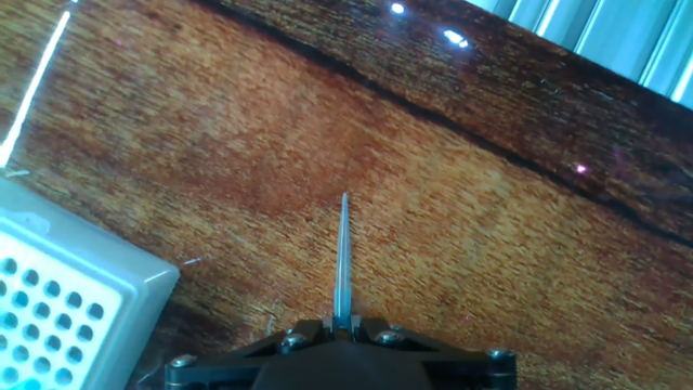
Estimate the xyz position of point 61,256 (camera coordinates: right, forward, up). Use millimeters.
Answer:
(-124, 211, -28)

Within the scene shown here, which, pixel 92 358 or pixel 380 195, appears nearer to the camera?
pixel 92 358

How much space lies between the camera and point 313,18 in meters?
0.262

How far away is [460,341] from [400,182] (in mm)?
91

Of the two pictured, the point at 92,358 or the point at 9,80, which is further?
the point at 9,80

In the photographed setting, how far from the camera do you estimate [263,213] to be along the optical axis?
0.264 metres

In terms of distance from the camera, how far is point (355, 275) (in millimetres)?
263

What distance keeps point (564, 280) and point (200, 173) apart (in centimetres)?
20.3

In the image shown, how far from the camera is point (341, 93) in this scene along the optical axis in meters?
0.262

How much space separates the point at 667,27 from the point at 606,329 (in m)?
0.163

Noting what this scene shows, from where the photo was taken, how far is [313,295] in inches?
10.42

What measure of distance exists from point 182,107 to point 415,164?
0.129 metres

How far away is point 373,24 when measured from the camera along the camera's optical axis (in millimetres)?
261

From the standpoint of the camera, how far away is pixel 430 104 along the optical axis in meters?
0.261

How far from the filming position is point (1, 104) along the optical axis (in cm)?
26.6

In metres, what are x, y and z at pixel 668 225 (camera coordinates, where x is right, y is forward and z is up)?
(0.168, 0.259, -0.019)

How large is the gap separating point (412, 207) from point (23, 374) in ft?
0.635

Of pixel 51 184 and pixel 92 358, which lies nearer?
pixel 92 358

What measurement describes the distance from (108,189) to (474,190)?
7.76 inches

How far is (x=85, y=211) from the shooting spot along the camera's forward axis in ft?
0.874

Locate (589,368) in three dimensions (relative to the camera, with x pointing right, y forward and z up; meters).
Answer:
(0.128, 0.262, -0.095)
